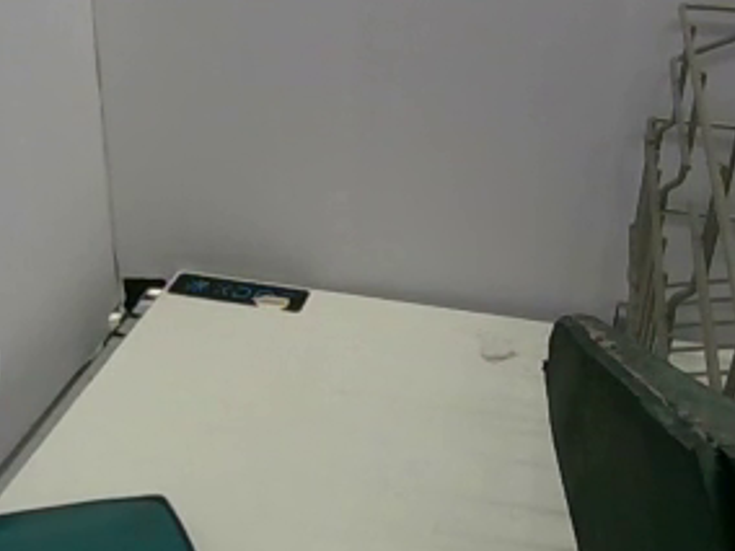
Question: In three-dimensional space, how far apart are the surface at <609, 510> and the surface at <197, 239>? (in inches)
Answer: 28.3

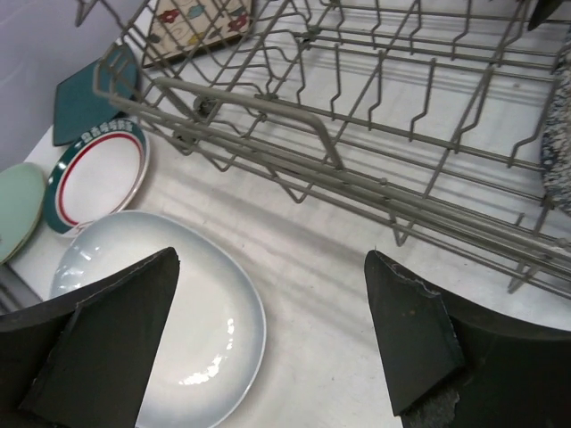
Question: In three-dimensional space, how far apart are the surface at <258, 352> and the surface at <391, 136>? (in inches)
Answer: 10.3

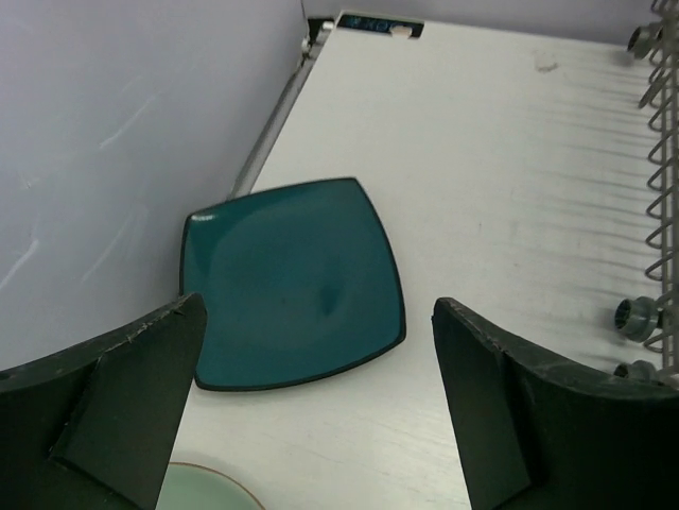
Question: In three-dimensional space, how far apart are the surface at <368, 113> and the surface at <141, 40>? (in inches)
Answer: 9.7

